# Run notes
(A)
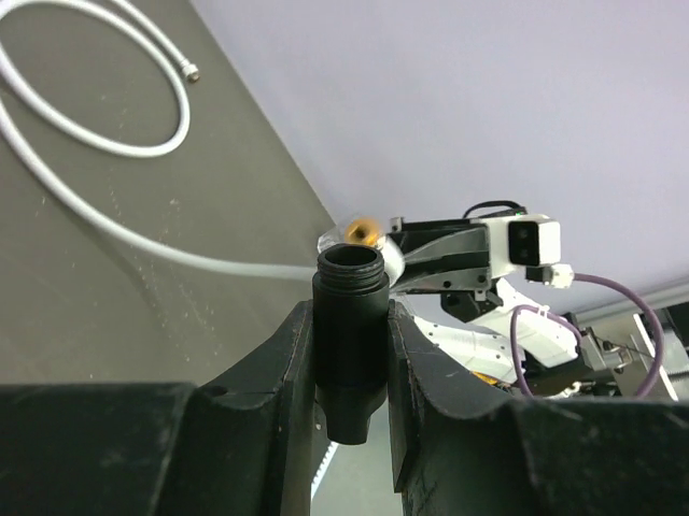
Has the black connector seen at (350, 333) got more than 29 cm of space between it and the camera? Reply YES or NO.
NO
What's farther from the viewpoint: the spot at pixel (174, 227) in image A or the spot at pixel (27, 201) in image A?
spot at pixel (174, 227) in image A
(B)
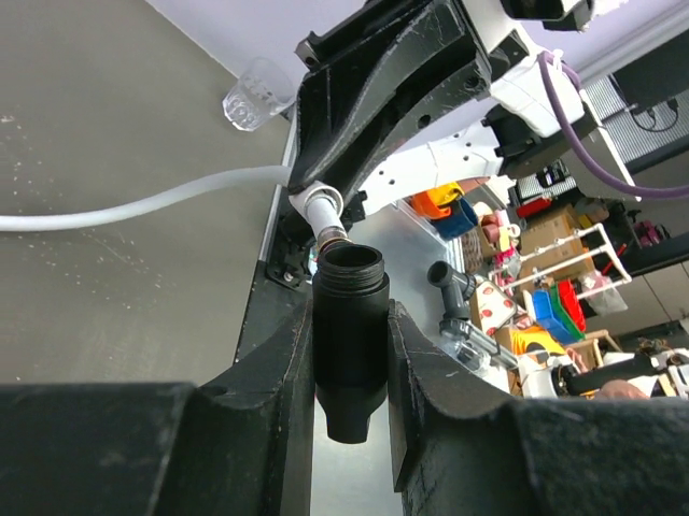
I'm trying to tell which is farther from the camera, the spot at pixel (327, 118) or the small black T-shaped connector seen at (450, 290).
small black T-shaped connector seen at (450, 290)
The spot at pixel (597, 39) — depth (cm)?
72.2
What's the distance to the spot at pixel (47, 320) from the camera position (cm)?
37.6
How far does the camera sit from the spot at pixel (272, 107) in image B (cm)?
65.4
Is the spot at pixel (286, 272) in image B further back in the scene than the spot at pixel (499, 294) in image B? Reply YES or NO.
NO
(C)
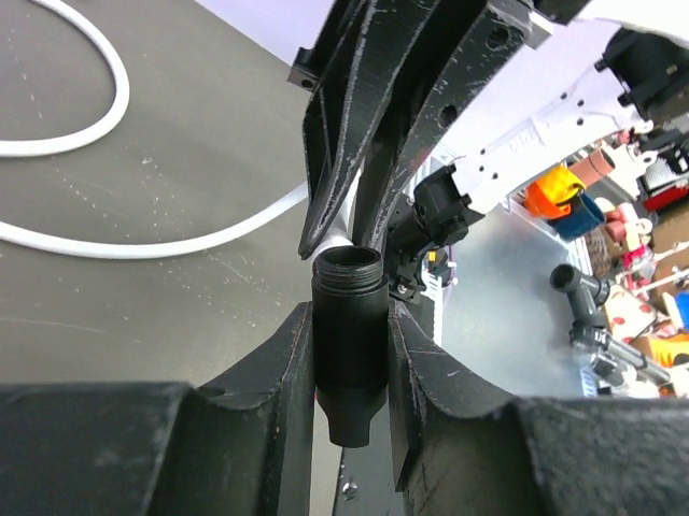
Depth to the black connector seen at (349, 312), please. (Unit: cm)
12.0
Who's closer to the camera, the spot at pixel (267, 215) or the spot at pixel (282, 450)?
spot at pixel (282, 450)
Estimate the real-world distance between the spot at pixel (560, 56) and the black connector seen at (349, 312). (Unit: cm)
73.5
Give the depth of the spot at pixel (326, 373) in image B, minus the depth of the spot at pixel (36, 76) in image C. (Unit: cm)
-31.0
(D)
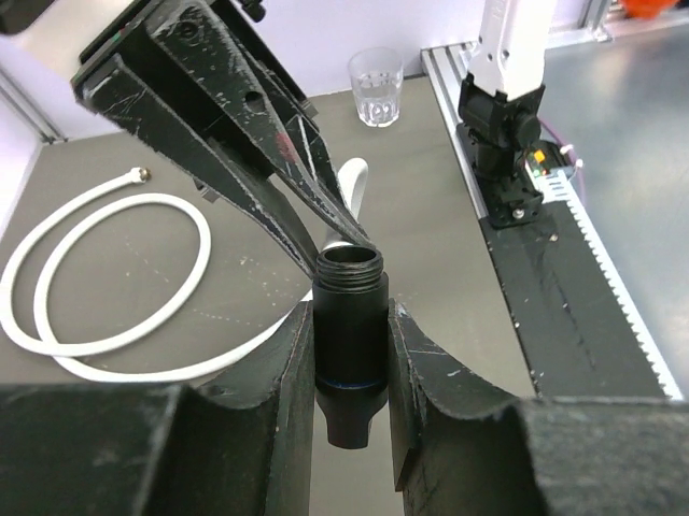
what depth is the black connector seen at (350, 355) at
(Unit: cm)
12.5
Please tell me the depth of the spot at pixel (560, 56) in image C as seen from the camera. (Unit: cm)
67.3
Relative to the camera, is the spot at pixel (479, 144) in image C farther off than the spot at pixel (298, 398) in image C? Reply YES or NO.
YES
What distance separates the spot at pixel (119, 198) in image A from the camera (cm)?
52.7
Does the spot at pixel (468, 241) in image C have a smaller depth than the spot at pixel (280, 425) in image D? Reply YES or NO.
NO
